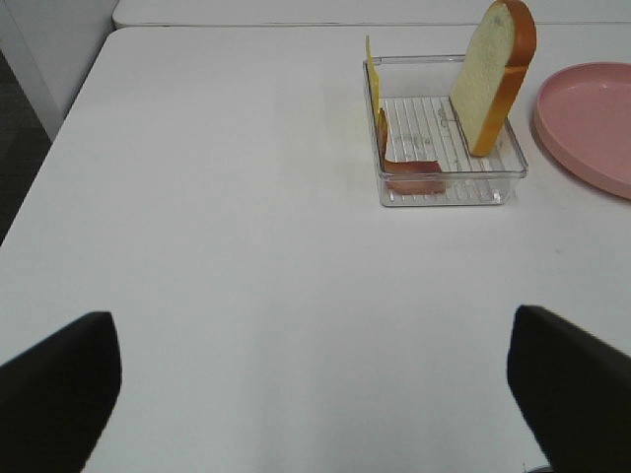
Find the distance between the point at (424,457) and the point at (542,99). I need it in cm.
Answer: I get 41.1 centimeters.
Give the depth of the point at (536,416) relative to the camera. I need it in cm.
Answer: About 11.0 centimeters.
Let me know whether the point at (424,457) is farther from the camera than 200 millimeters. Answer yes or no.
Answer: Yes
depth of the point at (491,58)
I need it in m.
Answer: Somewhere near 0.470 meters.
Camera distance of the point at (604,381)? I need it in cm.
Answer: Around 8.7 centimeters.
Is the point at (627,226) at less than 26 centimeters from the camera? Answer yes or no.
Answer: No
